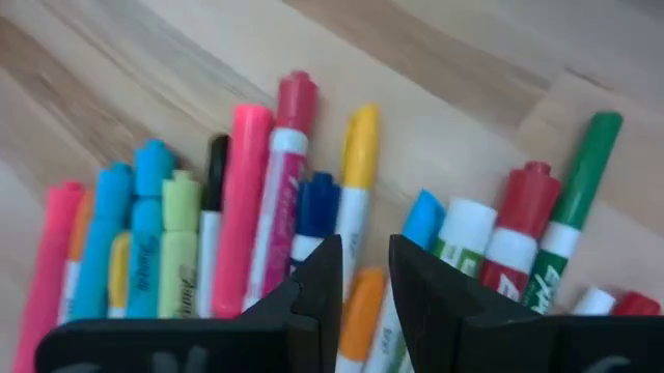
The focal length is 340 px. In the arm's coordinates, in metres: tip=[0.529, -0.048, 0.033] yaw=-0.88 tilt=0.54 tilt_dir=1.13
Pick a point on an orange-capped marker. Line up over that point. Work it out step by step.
Orange-capped marker: pixel (360, 298)
Going straight down, the gripper lands at: (381, 240)
Offset right in the image ≈ -0.008 m
Offset up in the image ≈ -0.024 m
Image right, in the arm's axes = (cos(yaw), sin(yaw)) = (cos(-0.88), sin(-0.88)) = (0.637, -0.771)
Image up, in the arm's axes = (-sin(yaw), cos(yaw)) = (0.771, 0.637)
Move = offset right × image right + offset up × image up = -0.008 × (0.637, -0.771) + (-0.024) × (0.771, 0.637) = (-0.024, -0.009) m
Goal = tip + move = (0.529, -0.048) + (-0.024, -0.009) = (0.505, -0.057) m
Distance to move = √((-0.024)² + (-0.009)²) = 0.026 m
Lined up to begin with (within 0.02 m)? 0.026 ≥ 0.02, so no
